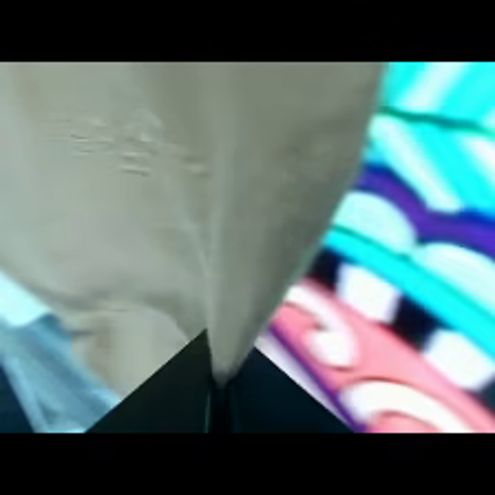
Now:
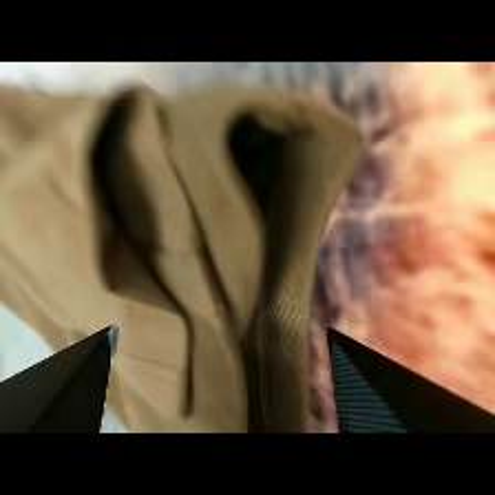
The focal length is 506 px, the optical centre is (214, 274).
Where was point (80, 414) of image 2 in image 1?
on the gripper
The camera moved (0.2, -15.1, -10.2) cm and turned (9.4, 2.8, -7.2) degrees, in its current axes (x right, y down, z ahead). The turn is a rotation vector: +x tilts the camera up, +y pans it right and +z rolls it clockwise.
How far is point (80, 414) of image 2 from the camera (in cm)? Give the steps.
In image 1: it moves with the camera, so can't triangulate
Estimated depth ≈ 15.7 cm
